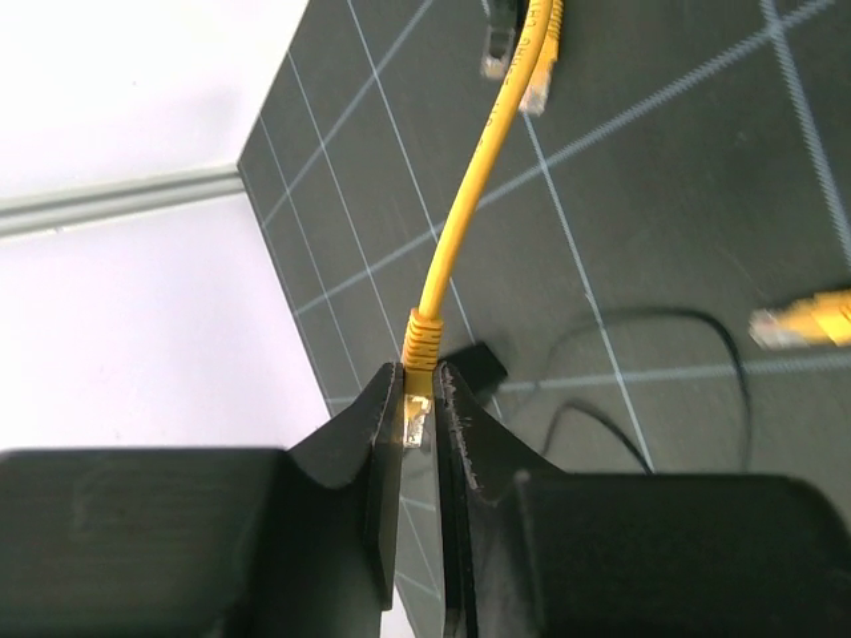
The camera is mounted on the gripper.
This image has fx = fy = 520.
The lateral offset of the yellow plug at 819,319 from the gripper fingertips is 5.0 inches right.
The axial distance from the jaws to the yellow plug at 819,319 is 0.9 inches.
